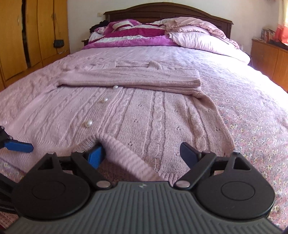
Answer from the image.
Where along the depth axis is the magenta striped blanket near <133, 36>, counting from the camera? Report lengths in m. Just the number. 1.55
When you look at this photo, can you tell me which of the two, the spot at pixel <91, 3> or the pink floral cover near <255, 115>, is positioned farther away from the camera that took it? spot at pixel <91, 3>
Pick the nearer of the spot at pixel <37, 159> and the spot at pixel <217, 56>. spot at pixel <37, 159>
So how far is the magenta striped blanket near <133, 36> from the pink floral cover near <255, 115>? Report lengths in m. Just the number. 1.69
What's the distance to the spot at pixel <213, 63> from the camera position? Report lengths in m. Just the number. 0.73
Along the viewing direction, how far away is the spot at pixel <58, 27>? Report lengths in m. Just the number. 1.84
Camera distance of the spot at pixel <190, 9>? Report lengths in m. Just the number. 1.61
